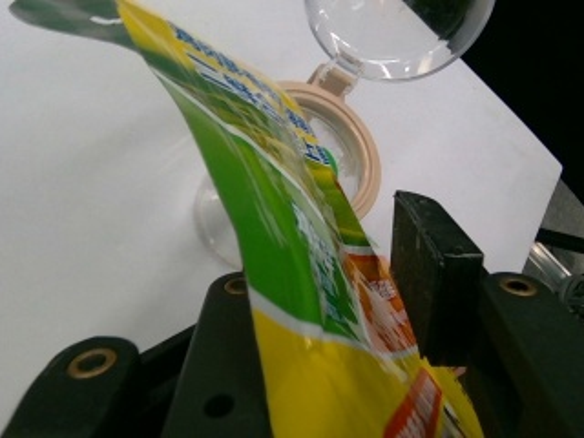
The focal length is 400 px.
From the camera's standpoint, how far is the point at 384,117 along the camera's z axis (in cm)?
34.4

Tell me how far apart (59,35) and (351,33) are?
19.0 cm

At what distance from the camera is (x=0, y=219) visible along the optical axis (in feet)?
0.703

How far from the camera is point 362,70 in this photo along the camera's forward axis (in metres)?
0.198

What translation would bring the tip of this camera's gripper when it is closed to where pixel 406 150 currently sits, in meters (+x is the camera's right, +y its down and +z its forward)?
(0.084, -0.062, 0.231)

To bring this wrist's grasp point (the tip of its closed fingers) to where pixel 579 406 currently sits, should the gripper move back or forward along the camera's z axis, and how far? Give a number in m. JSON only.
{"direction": "back", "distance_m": 0.063}

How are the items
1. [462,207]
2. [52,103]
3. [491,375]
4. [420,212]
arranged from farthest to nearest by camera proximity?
[462,207], [52,103], [420,212], [491,375]

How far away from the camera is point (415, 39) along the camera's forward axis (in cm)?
18.6

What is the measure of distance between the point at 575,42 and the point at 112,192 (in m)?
1.077

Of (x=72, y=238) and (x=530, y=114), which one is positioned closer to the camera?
(x=72, y=238)

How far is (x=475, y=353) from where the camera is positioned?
0.078 metres

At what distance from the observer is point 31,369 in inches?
7.81

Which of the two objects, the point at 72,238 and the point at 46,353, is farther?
the point at 72,238

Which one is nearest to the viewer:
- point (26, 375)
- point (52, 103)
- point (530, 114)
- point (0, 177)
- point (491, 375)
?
point (491, 375)

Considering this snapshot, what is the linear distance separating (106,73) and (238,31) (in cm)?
10.7

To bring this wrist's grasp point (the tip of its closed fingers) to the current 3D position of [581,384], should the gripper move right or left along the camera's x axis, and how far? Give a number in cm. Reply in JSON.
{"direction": "right", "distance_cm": 2.3}

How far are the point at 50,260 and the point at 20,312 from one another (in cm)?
2.9

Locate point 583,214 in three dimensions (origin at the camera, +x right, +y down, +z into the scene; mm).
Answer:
(1063, -16, 1378)

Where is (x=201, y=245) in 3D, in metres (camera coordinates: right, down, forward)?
(-0.056, 0.016, 0.249)

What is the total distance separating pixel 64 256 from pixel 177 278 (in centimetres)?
6.0

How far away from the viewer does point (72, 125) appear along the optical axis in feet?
0.799

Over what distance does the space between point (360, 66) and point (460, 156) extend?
0.690 feet

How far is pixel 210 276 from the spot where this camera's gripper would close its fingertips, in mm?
153

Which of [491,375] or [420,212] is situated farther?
[420,212]

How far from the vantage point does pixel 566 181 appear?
1241mm

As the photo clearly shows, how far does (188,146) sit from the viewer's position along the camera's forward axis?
267mm

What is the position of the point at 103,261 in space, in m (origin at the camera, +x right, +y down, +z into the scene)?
(-0.105, 0.024, 0.226)
